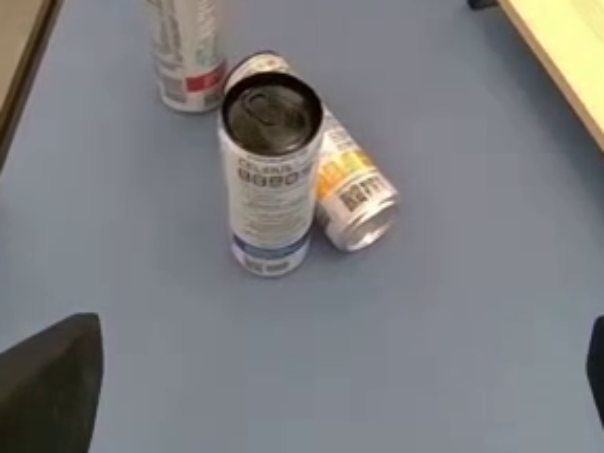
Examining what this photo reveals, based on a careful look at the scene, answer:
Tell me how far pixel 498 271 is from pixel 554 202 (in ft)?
0.255

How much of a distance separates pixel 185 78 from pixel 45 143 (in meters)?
0.122

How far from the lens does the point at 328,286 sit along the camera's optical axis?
47.7 cm

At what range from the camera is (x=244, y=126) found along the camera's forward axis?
0.352 m

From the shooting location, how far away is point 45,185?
50.3cm

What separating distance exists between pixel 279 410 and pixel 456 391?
0.116 metres

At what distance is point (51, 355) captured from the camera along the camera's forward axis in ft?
0.281

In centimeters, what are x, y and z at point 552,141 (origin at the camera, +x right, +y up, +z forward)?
(19.9, 6.7, 54.2)

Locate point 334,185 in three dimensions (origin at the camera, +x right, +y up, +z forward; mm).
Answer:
(21, 27, 453)

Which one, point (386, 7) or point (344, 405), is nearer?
point (344, 405)

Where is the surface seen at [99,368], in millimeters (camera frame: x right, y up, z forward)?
(-31, -22, 103)

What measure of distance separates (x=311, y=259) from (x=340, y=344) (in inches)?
2.59

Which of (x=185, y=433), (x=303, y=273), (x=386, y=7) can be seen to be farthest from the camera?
(x=386, y=7)

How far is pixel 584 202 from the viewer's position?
0.518 m

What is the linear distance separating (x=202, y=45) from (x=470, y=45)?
242 mm

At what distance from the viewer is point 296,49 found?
22.57 inches

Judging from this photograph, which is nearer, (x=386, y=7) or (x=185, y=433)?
(x=185, y=433)

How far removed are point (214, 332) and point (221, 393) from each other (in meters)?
0.041

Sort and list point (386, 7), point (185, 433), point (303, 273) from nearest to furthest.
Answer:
point (185, 433), point (303, 273), point (386, 7)

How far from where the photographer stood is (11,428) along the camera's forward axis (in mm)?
75

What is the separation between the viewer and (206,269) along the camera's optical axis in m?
0.478

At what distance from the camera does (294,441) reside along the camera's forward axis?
428 mm
